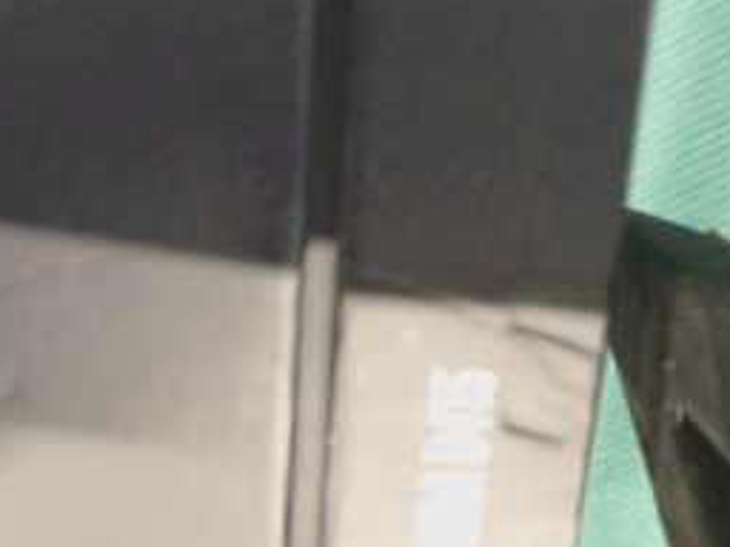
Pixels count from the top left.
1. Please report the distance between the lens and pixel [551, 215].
13.3cm
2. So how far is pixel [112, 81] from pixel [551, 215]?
3.3cm
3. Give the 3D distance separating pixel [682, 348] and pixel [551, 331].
1.0cm
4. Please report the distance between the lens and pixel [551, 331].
13.7cm
